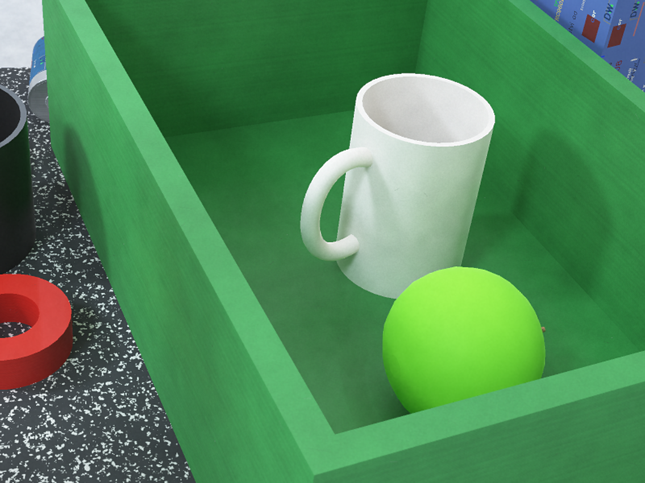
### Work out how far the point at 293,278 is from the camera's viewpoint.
The point at 293,278 sits about 580mm away.

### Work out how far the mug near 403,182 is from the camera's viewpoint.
The mug near 403,182 sits about 530mm away.

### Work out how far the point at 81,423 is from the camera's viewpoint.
The point at 81,423 sits about 487mm away.

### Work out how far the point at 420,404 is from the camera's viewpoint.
The point at 420,404 sits about 471mm away.

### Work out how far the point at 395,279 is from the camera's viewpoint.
The point at 395,279 sits about 567mm away.

